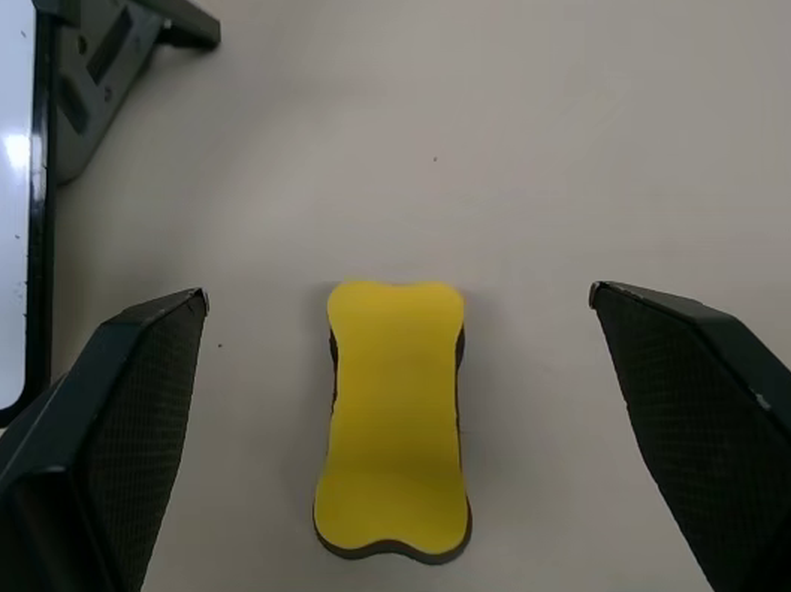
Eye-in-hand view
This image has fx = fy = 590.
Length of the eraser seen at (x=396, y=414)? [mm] 70 mm
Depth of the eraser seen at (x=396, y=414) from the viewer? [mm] 153 mm
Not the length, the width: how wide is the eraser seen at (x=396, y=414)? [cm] 3.3 cm
